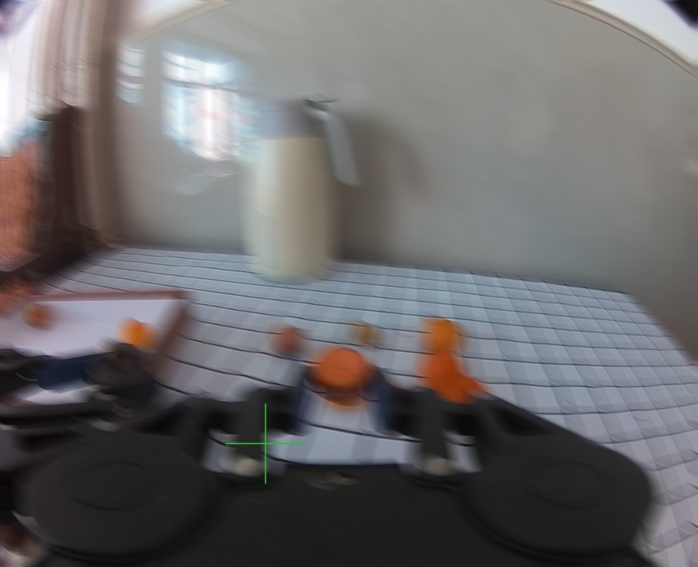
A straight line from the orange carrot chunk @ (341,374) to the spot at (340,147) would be 35.7 cm long.
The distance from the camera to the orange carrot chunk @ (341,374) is 13.5 cm.
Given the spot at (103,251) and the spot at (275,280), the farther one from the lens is the spot at (103,251).
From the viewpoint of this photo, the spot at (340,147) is 40.6 cm away.
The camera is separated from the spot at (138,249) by 64.8 cm.
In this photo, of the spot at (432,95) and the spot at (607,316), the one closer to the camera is the spot at (607,316).
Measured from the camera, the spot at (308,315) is 40.1 cm away.
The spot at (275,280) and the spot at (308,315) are 11.4 cm apart.
